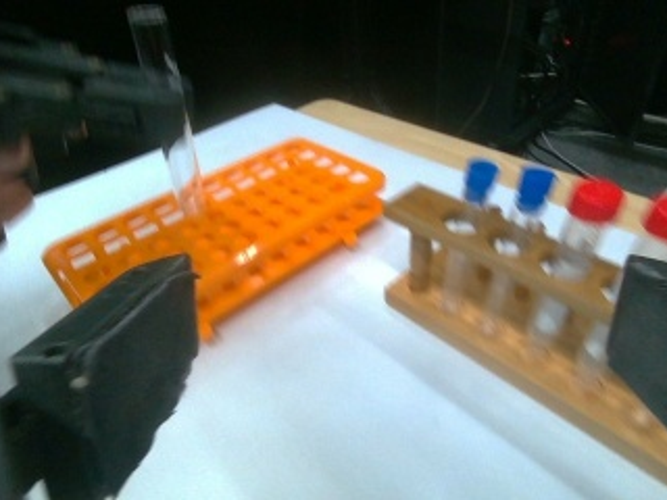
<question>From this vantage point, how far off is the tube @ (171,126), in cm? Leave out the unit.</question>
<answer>20.5</answer>
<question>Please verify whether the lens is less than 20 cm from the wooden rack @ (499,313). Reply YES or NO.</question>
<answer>NO</answer>
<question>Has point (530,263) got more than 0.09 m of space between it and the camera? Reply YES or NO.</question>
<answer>YES</answer>
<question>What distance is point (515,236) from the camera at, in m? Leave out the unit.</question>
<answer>0.237</answer>
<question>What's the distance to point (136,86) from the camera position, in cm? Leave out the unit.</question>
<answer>20.1</answer>
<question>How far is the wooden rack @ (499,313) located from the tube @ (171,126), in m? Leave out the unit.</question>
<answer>0.204</answer>
